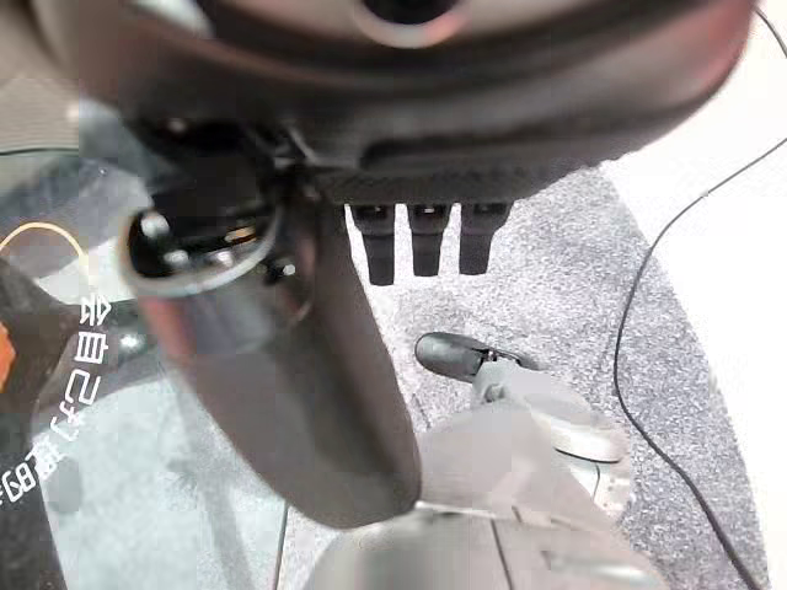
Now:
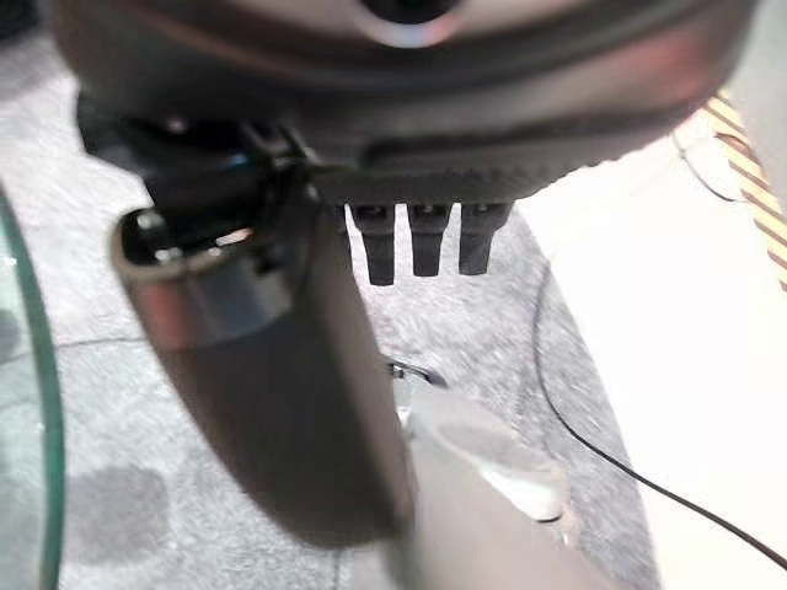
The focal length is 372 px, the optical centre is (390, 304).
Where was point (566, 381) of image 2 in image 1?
[667, 365]
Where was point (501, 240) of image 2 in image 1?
[595, 227]
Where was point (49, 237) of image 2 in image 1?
hidden
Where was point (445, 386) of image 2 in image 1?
[536, 368]
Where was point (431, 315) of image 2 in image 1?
[523, 304]
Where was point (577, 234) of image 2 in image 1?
[685, 212]
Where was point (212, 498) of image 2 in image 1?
hidden
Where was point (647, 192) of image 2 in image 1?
[776, 156]
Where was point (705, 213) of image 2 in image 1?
out of view
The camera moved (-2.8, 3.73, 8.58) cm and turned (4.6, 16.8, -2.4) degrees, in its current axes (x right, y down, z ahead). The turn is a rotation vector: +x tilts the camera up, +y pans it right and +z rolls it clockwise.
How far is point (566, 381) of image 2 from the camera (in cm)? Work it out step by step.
Match in image 1: (667, 365)
Lens distortion: small
Without the rotation = (667, 365) rotated by (-4.6, -16.8, 2.4) degrees = (524, 393)
Parallax in x = 524 - 566 = -42 px
Pixels from centre = 524 - 390 = 134 px
Depth = (focal length * move right - pixels from centre * move ahead) / parallax = (372 * (-2.8) - 134 * 8.58) / (-42) = (-1041.6 - 1149.72) / (-42) = -2191.32 / (-42) = 52.2 cm
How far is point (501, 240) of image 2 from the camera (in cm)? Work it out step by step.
Match in image 1: (595, 227)
Lens distortion: small
Without the rotation = (595, 227) rotated by (-4.6, -16.8, 2.4) degrees = (470, 270)
Parallax in x = 470 - 501 = -31 px
Pixels from centre = 470 - 390 = 80 px
Depth = (focal length * move right - pixels from centre * move ahead) / parallax = (372 * (-2.8) - 80 * 8.58) / (-31) = (-1041.6 - 686.4) / (-31) = -1728 / (-31) = 55.7 cm
